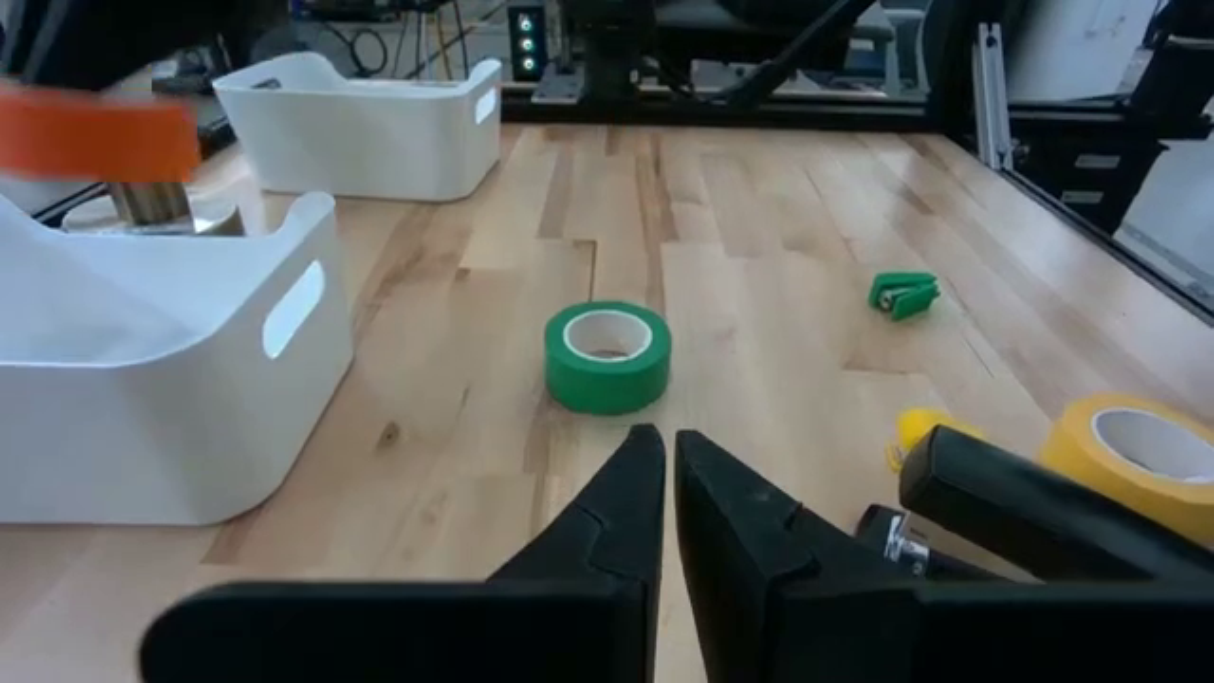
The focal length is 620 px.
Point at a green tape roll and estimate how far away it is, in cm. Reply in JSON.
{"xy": [604, 334], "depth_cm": 31.3}
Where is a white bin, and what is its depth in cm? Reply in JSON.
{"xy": [154, 446], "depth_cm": 19.9}
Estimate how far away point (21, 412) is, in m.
0.186
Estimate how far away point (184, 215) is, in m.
0.405
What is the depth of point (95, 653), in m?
0.188
